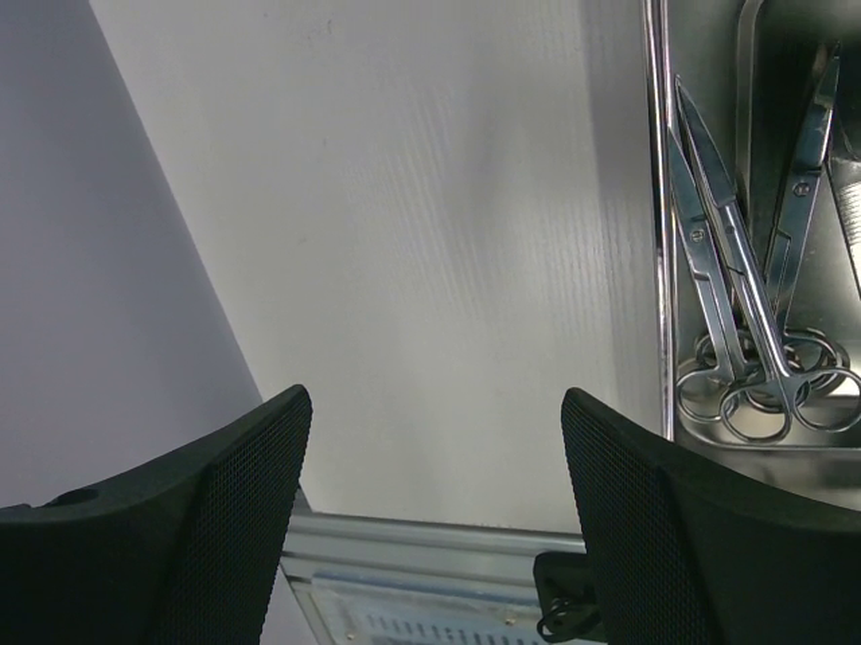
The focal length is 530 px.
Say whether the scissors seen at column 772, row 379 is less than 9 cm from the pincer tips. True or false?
false
